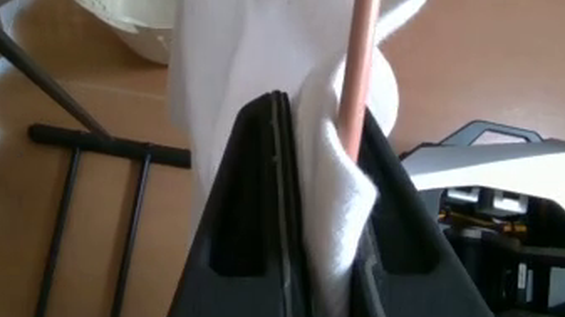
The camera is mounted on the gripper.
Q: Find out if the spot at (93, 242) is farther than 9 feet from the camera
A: No.
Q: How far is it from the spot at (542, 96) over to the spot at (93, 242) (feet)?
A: Approx. 3.6 feet.
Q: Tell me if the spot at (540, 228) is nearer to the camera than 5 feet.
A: Yes.
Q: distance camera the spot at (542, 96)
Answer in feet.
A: Approx. 4.4 feet.
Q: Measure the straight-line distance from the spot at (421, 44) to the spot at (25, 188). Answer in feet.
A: Approx. 3.3 feet.
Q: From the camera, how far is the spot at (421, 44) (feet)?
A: Approx. 4.4 feet.
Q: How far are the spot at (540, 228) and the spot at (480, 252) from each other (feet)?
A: Approx. 0.4 feet.
